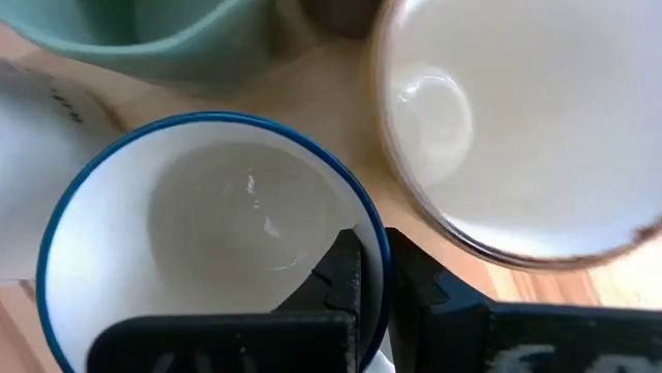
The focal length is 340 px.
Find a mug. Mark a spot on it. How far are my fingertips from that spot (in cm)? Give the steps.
Where the fingertips would meet: pixel (369, 245), depth ~ 10.9 cm
Mug: pixel (203, 212), depth ~ 12.5 cm
Forward = object depth - fingertip depth = 12.5 - 10.9 = 1.6 cm
Right of the fingertips ~ -6.0 cm
Down from the fingertips ~ -0.9 cm
Total distance = sqrt(forward**2 + right**2 + down**2) = sqrt(1.6**2 + (-6.0)**2 + (-0.9)**2) = 6.3 cm
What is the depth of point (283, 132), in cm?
8.0
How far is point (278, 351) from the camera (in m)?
0.036
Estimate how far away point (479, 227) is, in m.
0.081
